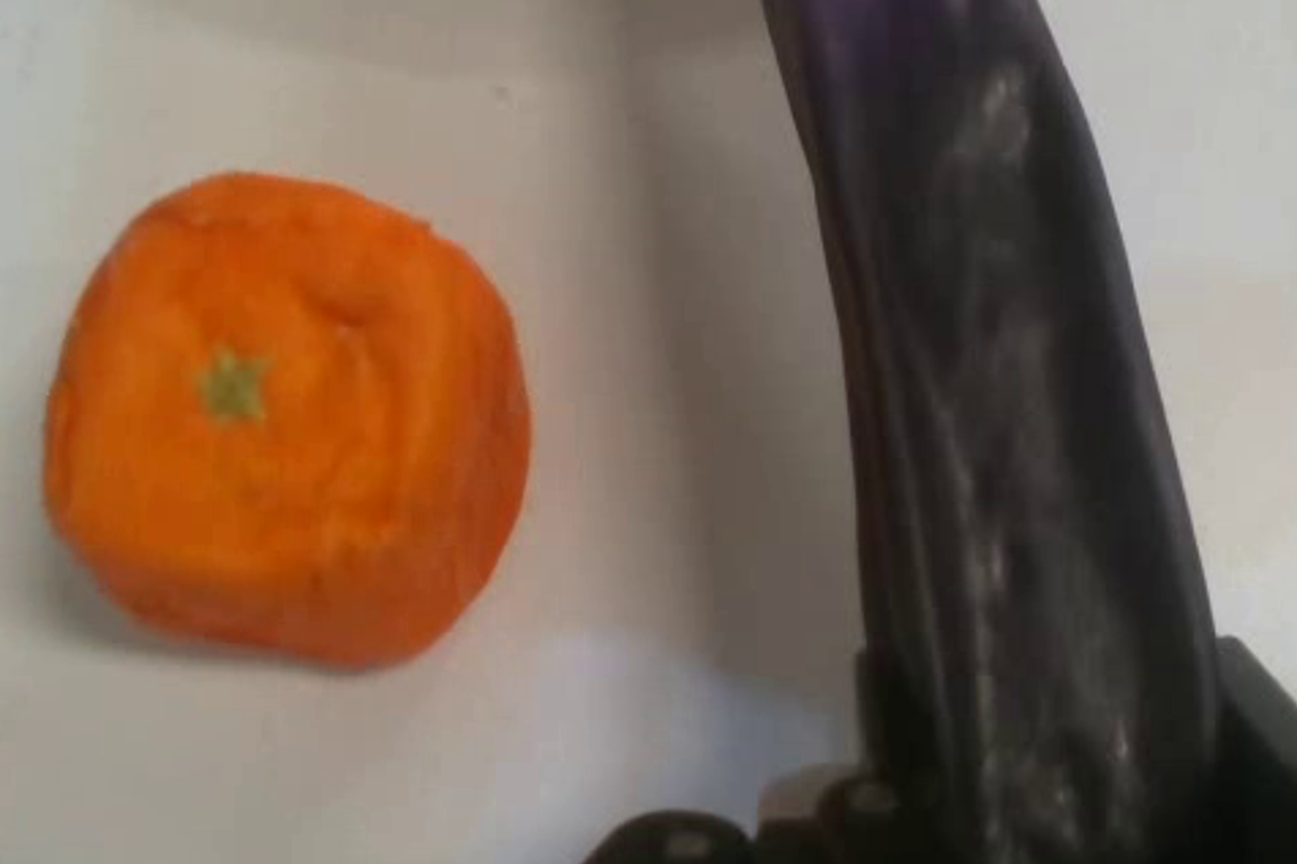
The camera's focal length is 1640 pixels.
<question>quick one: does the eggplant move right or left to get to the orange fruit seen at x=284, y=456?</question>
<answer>left</answer>
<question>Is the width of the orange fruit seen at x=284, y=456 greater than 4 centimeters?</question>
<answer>yes</answer>
